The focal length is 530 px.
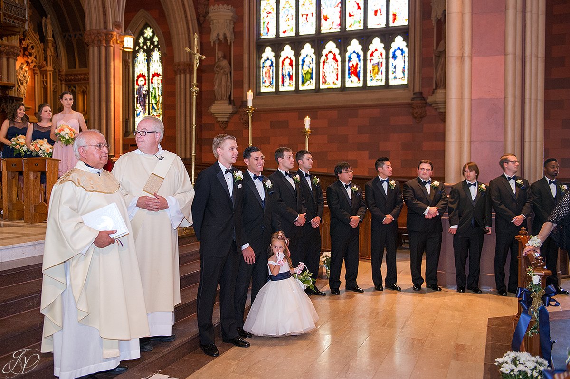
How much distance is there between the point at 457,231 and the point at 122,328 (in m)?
4.65

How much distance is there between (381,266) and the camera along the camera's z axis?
750cm

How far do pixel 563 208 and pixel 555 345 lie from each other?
46.1 inches

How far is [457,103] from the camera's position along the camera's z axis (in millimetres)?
6984

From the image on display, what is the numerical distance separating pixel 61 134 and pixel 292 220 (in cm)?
298

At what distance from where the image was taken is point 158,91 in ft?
49.1

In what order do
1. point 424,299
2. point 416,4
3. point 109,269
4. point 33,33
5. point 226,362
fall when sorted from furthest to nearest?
point 33,33 > point 416,4 > point 424,299 > point 226,362 > point 109,269

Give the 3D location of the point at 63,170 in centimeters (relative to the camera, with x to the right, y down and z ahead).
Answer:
(-284, -24, 679)

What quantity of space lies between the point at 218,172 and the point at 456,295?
12.3 feet

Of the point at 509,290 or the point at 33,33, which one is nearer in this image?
the point at 509,290

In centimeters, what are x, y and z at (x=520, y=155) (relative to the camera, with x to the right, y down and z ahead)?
(308, -45, 693)

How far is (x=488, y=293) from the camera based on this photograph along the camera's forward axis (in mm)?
6676

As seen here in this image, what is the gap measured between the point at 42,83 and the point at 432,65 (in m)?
10.8

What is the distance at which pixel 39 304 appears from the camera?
13.8 feet

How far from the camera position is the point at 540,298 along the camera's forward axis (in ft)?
12.7

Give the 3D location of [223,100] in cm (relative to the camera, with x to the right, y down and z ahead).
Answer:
(-158, -229, 1358)

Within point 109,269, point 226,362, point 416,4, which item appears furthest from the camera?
point 416,4

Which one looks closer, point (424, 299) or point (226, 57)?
point (424, 299)

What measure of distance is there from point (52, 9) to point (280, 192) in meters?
13.0

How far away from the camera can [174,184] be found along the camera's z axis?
4.22m

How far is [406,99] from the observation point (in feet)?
39.7

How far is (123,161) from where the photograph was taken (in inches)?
163

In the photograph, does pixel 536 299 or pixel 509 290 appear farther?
pixel 509 290
